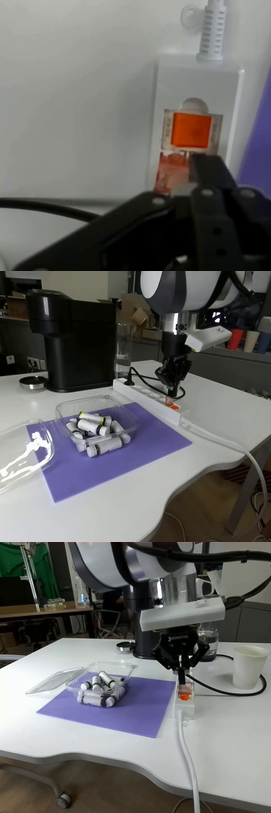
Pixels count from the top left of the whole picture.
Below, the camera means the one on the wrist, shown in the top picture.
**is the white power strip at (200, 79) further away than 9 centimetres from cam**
Yes

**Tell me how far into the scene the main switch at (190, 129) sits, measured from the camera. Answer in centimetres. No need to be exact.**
20 centimetres

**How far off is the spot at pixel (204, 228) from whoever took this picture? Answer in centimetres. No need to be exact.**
10 centimetres

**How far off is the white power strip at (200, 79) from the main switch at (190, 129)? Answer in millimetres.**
30 millimetres

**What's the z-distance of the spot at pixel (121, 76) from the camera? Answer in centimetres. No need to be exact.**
24 centimetres

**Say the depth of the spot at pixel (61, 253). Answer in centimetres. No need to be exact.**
9 centimetres

